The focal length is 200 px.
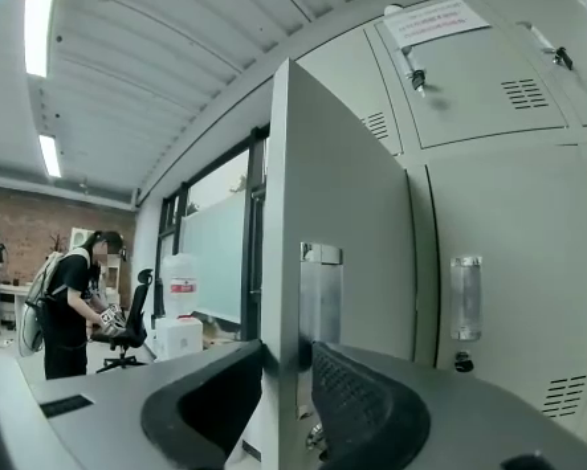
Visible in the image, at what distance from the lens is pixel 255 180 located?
1719mm

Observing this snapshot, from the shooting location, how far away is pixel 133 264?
3.380 meters

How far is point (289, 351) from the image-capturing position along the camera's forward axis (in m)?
0.101

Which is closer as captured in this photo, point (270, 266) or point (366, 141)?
point (270, 266)

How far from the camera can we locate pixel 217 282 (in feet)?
6.389

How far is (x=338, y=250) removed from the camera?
0.133 metres

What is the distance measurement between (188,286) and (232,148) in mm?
1609

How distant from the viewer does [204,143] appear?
6.890ft

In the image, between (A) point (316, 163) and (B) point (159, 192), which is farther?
(B) point (159, 192)

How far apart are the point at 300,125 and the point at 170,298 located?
1.572m

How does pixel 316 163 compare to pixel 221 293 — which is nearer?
pixel 316 163

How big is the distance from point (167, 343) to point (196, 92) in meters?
2.226

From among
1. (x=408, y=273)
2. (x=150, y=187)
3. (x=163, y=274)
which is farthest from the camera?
(x=150, y=187)

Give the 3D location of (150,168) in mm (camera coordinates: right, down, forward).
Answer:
(-2430, -1169, 2913)

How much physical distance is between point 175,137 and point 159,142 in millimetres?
278

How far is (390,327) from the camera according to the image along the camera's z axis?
0.566ft

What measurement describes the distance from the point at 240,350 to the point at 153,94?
8.081 ft

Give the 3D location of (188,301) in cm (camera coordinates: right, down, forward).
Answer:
(-79.5, 49.7, 135.9)

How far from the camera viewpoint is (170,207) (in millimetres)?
3358

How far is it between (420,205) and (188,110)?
2.459 metres

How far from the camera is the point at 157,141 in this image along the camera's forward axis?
226.0 centimetres

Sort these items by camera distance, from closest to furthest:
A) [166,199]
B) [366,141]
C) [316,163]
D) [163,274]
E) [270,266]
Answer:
1. [270,266]
2. [316,163]
3. [366,141]
4. [163,274]
5. [166,199]

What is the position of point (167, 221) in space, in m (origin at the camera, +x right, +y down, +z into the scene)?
(-2.314, -0.270, 3.318)
